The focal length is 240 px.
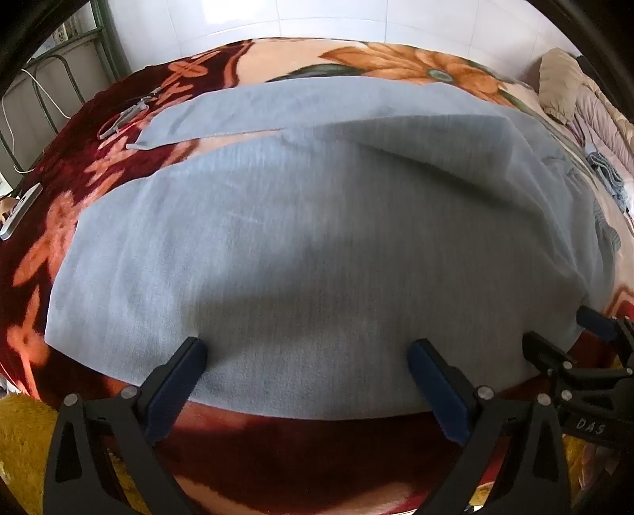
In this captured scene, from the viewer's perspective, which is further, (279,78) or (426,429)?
(279,78)

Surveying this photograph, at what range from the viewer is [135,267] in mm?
123

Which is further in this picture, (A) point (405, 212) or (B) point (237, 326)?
(A) point (405, 212)

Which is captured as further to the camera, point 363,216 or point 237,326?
point 363,216

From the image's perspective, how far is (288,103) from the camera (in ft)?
0.707

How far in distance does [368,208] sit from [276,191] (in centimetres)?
5.5

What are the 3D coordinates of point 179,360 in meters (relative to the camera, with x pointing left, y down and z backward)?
(0.050, 0.035, -0.081)

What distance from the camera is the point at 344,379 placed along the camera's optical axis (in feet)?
0.310

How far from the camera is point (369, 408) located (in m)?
0.089

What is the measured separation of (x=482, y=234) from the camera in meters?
0.122

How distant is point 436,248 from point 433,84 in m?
0.313

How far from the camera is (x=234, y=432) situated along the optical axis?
8.7 cm

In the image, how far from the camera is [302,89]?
241mm

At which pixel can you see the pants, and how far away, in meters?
(317, 237), 0.125 meters

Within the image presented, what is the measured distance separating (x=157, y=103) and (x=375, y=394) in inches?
20.30

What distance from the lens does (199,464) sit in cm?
8.1

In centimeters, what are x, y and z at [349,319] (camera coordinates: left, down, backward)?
(-1.9, 2.1, -10.6)

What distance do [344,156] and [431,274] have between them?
0.095 meters
